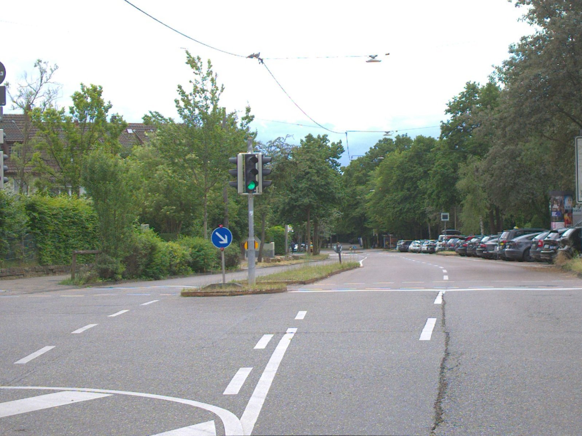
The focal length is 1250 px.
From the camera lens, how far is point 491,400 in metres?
9.35

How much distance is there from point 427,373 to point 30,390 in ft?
11.0

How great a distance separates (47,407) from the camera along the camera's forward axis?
936 cm

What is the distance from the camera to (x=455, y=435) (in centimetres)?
805

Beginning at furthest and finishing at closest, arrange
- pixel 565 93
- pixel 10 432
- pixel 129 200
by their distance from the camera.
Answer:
pixel 565 93, pixel 129 200, pixel 10 432

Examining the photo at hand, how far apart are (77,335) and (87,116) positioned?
53.1m

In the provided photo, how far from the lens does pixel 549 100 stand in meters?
36.8

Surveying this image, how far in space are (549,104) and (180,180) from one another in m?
25.2

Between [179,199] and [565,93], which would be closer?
[565,93]

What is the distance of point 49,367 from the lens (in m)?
11.7

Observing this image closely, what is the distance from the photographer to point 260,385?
10201 mm

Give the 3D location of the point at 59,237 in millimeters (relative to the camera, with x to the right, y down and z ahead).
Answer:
(-7389, 626, 39934)

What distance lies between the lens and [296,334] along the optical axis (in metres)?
14.4

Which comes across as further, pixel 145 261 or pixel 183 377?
pixel 145 261

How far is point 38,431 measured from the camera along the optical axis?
8.40 m

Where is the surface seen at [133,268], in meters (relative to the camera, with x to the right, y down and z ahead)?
(-4.42, 1.42, 35.05)

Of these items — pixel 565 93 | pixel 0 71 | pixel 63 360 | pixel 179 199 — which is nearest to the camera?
pixel 63 360

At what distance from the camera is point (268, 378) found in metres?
10.6

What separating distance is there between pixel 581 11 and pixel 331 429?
31.3 metres

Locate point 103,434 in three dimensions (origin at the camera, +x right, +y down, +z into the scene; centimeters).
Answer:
(-123, 142, 823)

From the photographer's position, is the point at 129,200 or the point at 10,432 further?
the point at 129,200

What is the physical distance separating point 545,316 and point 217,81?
33952 mm

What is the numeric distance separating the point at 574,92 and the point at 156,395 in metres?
28.6
